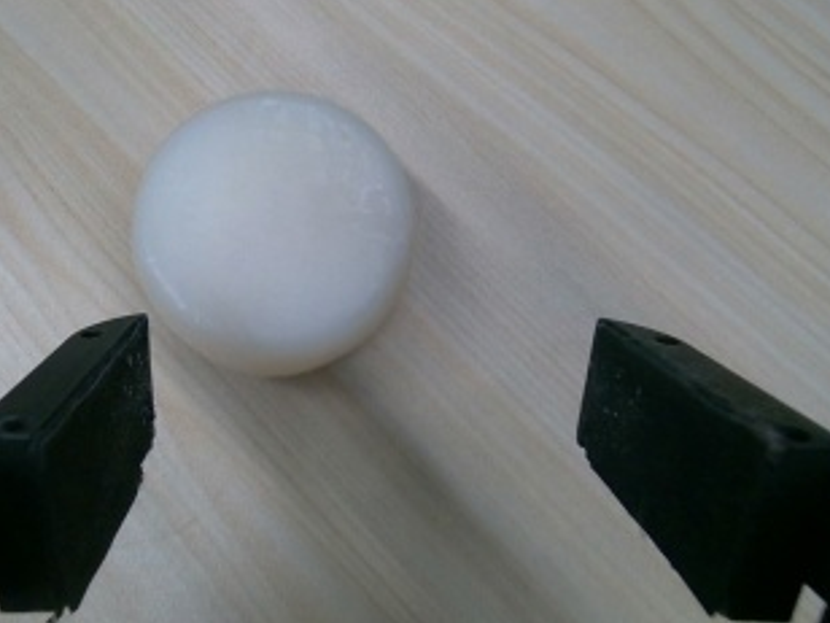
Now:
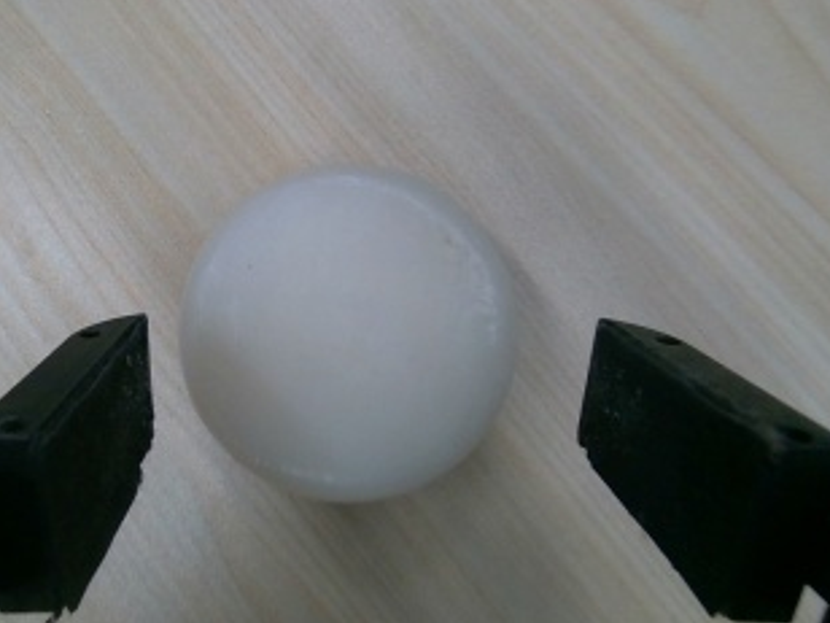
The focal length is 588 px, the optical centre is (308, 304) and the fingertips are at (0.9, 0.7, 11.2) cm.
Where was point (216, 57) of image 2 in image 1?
[163, 50]
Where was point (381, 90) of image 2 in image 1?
[299, 63]
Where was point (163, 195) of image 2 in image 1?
[122, 159]
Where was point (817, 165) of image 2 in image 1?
[667, 91]
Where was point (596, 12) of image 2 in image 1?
out of view
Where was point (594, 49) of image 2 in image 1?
[471, 18]
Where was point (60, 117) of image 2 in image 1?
[35, 106]
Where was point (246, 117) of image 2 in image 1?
[190, 93]
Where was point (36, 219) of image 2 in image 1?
[17, 190]
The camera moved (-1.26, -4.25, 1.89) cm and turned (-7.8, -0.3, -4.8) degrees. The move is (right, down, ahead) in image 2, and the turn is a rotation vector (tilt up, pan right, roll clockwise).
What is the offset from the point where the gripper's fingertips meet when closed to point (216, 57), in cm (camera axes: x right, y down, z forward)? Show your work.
In image 1: (163, 50)
Lens distortion: small
Without the rotation = (163, 50) rotated by (7.8, 0.3, 4.8) degrees = (182, -63)
Disparity in y = -63 - 57 = -120 px
Pixels from centre = -63 - 304 = -367 px
Depth = (focal length * move down - pixels from centre * move ahead) / disparity = (588 * (-4.25) - (-367) * 1.89) / (-120) = (-2499 - (-693.63)) / (-120) = -1805.37 / (-120) = 15.0 cm
Right of the camera = (x - centre x) * depth / focal length = (216 - 308) * 15.0 / 588 = -2.3 cm
Down from the camera = (y - centre y) * depth / focal length = (57 - 304) * 15.0 / 588 = -6.3 cm
From the fingertips = (right, down, depth) - fingertips = (-2.3, -6.3, 15.0) - (0.9, 0.7, 11.2) = (-3.2, -7.0, 3.8) cm
If I closed now, would that point be between the fingertips? no
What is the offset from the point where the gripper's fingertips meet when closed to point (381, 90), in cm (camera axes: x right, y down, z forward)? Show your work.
In image 1: (299, 63)
Lens distortion: small
Without the rotation = (299, 63) rotated by (7.8, 0.3, 4.8) degrees = (327, -36)
Disparity in y = -36 - 90 = -126 px
Pixels from centre = -36 - 304 = -340 px
Depth = (focal length * move down - pixels from centre * move ahead) / disparity = (588 * (-4.25) - (-340) * 1.89) / (-126) = (-2499 - (-642.6)) / (-126) = -1856.4 / (-126) = 14.7 cm
Right of the camera = (x - centre x) * depth / focal length = (381 - 308) * 14.7 / 588 = 1.8 cm
Down from the camera = (y - centre y) * depth / focal length = (90 - 304) * 14.7 / 588 = -5.3 cm
From the fingertips = (right, down, depth) - fingertips = (1.8, -5.3, 14.7) - (0.9, 0.7, 11.2) = (0.9, -6.0, 3.5) cm
If I closed now, would that point be between the fingertips? no
